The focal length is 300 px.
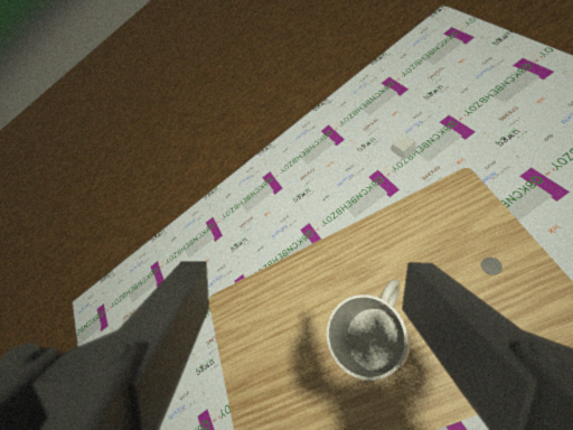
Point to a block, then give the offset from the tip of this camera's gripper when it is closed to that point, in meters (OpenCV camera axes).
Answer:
(403, 146), offset (0.196, -0.143, 0.418)

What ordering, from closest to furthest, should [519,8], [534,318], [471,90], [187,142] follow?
1. [534,318]
2. [471,90]
3. [519,8]
4. [187,142]

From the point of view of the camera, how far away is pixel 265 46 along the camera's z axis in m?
2.360

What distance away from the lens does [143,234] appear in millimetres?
2026

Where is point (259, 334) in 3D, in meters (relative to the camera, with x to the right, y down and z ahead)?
(-0.047, 0.203, 0.508)

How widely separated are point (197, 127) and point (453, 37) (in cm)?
198.3

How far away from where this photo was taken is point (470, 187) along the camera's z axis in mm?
473

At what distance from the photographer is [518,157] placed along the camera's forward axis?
1.526ft

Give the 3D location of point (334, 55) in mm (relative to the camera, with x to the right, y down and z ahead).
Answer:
(323, -1083, 2026)

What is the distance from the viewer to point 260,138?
1975 mm

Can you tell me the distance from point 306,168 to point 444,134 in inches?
10.15

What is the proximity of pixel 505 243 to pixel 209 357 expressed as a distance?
504 millimetres

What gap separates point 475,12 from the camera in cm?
172.5

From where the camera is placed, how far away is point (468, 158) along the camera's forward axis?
0.494 m

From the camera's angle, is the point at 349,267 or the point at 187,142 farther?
the point at 187,142

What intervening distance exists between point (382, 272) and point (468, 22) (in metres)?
0.542

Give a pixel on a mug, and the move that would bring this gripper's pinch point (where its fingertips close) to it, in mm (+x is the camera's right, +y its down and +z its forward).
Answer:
(368,335), offset (114, 154, 341)

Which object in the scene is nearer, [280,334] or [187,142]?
[280,334]

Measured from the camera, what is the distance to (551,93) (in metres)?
0.485

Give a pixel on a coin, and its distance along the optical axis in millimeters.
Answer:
[491,265], 418 millimeters
